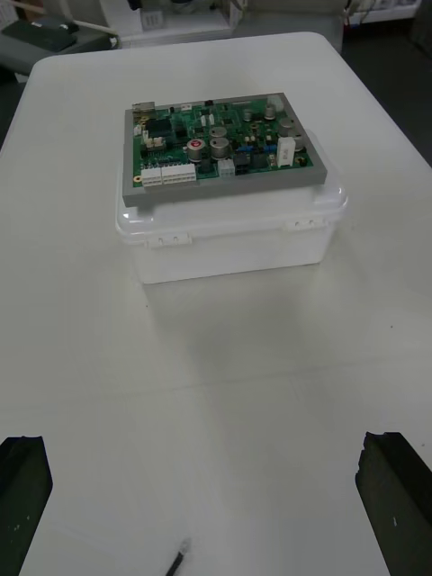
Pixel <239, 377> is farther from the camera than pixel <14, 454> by 28.2 cm.
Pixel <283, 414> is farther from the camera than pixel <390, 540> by 26.2 cm.
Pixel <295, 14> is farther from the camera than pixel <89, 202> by 109.8 cm.
